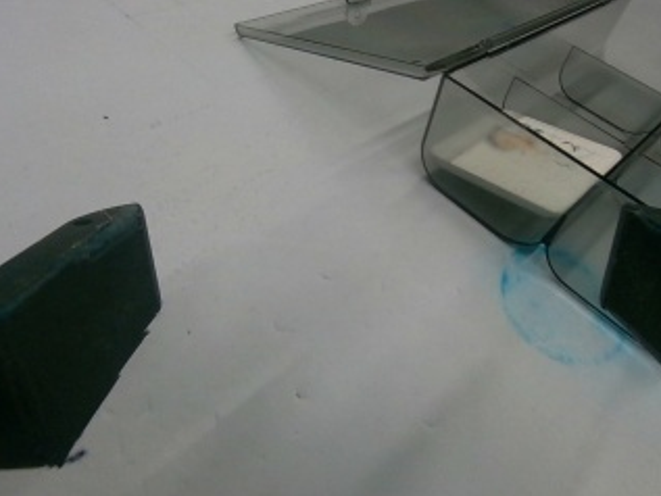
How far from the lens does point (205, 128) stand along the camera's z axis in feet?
0.622

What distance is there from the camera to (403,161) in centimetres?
19.2

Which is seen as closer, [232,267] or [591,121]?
[232,267]

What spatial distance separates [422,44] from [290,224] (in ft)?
0.513

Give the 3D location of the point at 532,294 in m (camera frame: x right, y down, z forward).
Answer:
(0.072, 0.017, 0.157)

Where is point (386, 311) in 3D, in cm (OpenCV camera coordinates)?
(1.8, 2.1, 14.6)

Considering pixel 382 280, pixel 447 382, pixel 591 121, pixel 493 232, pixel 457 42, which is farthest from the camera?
pixel 457 42

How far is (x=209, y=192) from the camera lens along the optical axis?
168 millimetres

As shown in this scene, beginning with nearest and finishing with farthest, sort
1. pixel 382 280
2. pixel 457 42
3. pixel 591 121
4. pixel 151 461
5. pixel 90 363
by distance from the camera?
pixel 90 363, pixel 151 461, pixel 382 280, pixel 591 121, pixel 457 42

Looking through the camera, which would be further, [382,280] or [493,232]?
[493,232]

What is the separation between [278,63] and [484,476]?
19.9 centimetres

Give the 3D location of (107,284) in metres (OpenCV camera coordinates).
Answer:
(-0.034, 0.006, 0.071)

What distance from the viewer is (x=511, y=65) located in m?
0.189

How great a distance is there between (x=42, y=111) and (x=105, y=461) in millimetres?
141

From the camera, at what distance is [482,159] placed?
158 millimetres

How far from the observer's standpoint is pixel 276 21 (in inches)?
9.90

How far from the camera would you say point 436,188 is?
7.26 inches

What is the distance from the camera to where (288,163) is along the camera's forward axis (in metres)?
0.182

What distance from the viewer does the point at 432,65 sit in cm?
15.9

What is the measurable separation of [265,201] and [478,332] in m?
0.088

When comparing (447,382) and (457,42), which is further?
(457,42)

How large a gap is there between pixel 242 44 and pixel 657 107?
9.33 inches

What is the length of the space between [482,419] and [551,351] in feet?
0.120
